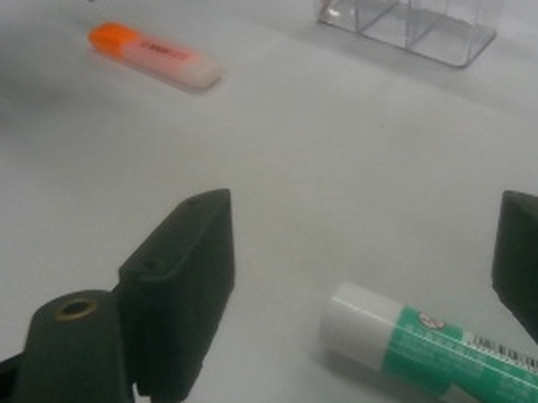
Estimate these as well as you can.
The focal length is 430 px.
1. As seen in the photo, which lies farther from the camera: the orange-capped highlighter or the glue stick at column 497, row 382?
Farther: the orange-capped highlighter
2. Please check if the orange-capped highlighter's width goes beyond 10 millimeters.
Yes
